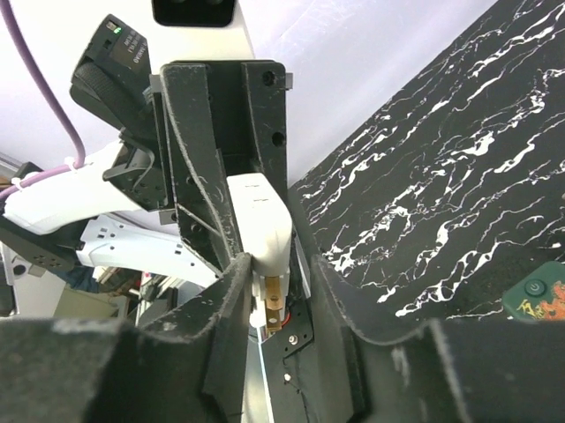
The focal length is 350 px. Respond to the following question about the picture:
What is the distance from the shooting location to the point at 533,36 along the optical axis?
1.636 ft

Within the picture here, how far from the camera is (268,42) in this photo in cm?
61.6

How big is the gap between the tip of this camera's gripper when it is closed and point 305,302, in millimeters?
425

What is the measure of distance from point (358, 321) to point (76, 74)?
0.25 meters

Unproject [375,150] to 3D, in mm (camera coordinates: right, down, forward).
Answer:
(162, -118, 624)

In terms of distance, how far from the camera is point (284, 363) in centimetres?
52.7

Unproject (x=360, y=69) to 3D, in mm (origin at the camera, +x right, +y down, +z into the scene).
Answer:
(146, -286, 673)

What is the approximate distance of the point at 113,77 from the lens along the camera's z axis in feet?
0.76

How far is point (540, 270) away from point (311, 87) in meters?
0.52

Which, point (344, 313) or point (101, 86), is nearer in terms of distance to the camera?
point (344, 313)

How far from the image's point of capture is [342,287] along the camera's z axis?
0.10 metres

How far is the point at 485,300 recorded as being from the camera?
1.238ft

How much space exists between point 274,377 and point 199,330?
1.672 ft

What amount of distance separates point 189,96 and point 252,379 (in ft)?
1.69

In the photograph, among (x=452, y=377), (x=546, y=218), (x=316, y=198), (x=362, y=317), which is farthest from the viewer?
(x=316, y=198)

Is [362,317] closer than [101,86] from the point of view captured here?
Yes

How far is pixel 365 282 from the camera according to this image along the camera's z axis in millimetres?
501

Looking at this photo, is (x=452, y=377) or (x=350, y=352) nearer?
(x=452, y=377)

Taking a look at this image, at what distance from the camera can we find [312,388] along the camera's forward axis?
472mm

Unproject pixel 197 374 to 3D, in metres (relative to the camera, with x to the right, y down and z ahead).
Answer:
(-0.013, 0.024, 0.052)

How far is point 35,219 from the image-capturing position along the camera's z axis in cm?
39.1

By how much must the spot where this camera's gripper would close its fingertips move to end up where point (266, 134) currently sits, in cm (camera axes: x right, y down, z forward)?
(-0.9, -6.1, 3.1)

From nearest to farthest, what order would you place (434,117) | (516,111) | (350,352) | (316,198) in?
(350,352) < (516,111) < (434,117) < (316,198)

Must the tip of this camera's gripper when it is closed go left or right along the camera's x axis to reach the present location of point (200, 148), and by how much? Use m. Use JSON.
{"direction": "left", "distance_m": 0.040}

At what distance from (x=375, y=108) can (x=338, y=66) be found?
4.29 inches

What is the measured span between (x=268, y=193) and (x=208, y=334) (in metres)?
0.09

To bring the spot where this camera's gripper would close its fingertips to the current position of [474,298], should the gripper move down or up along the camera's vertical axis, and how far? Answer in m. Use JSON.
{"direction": "down", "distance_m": 0.074}
